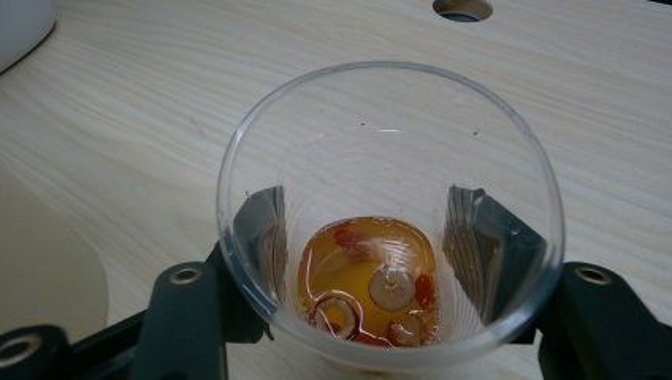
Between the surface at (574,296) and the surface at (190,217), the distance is 6.4 inches.
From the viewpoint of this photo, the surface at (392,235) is 4.7 inches away.
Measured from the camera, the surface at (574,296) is 2.4 inches away.
